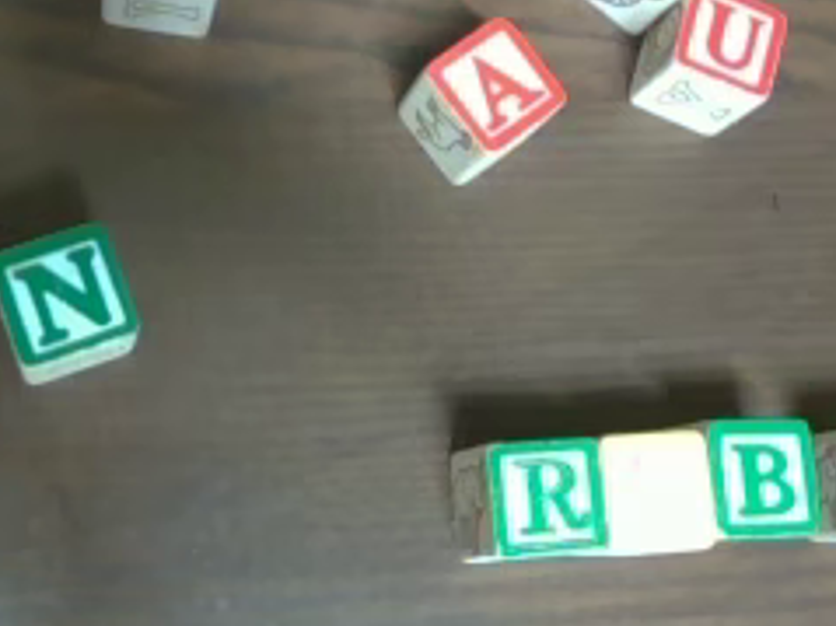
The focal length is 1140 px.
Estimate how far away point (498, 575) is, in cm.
30.6
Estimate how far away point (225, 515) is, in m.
0.295
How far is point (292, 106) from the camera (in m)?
0.323
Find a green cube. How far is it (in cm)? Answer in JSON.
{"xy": [61, 278], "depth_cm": 26.9}
